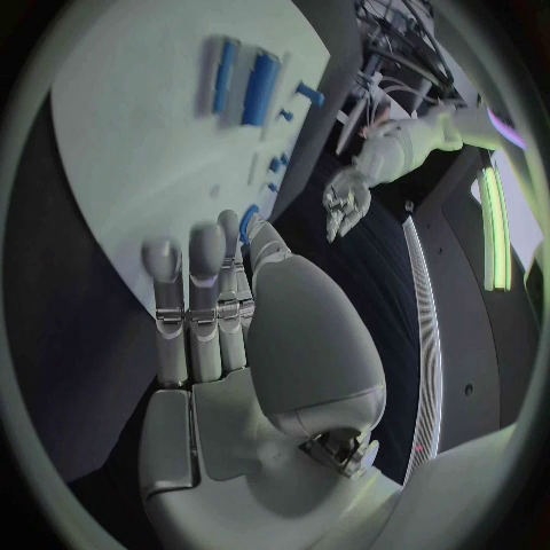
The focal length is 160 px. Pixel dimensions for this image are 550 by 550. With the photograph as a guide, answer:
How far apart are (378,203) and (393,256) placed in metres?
0.938

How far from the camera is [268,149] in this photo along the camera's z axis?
23.5cm

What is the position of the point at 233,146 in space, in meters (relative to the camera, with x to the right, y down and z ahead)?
(-0.046, -0.127, 0.163)

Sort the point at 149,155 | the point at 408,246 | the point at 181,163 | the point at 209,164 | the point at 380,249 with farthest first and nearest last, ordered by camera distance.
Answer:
the point at 408,246, the point at 380,249, the point at 209,164, the point at 181,163, the point at 149,155

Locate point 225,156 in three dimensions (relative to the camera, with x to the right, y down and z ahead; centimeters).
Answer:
(-5.6, -11.5, 16.3)

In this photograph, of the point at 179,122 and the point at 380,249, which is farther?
the point at 380,249

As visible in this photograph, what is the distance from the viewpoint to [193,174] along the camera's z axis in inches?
5.38

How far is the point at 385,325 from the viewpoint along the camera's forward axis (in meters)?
1.060

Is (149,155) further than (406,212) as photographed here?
No

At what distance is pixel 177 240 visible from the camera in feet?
0.548

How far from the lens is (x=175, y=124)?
87 mm

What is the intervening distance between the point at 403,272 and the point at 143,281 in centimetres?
237.2

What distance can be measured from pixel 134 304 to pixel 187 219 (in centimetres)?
11.1

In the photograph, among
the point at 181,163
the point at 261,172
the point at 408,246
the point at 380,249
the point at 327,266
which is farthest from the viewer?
the point at 408,246

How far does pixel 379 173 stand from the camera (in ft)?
0.886

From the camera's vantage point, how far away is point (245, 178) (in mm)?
235

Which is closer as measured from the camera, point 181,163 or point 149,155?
point 149,155

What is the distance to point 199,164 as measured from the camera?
0.137 meters

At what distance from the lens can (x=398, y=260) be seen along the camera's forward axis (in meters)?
1.616

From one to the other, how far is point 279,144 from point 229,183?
126 mm

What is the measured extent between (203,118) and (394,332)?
1610 millimetres

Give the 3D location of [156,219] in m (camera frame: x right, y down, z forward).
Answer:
(-0.112, -0.043, 0.123)
